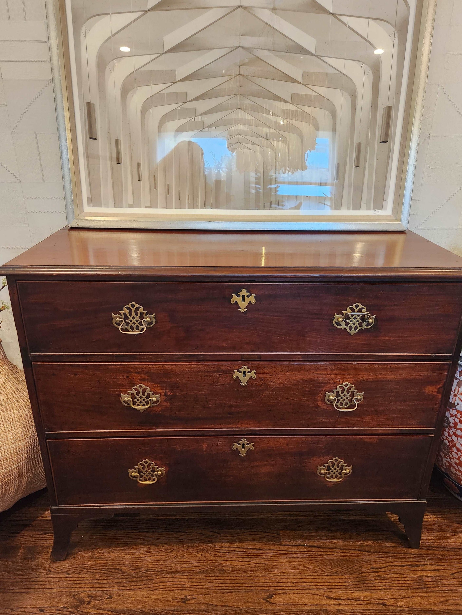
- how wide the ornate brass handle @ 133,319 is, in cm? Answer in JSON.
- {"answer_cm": 9.4}
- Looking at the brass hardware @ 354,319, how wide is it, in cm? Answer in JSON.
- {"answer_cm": 9.3}
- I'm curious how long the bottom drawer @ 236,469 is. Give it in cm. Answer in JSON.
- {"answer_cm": 94.1}
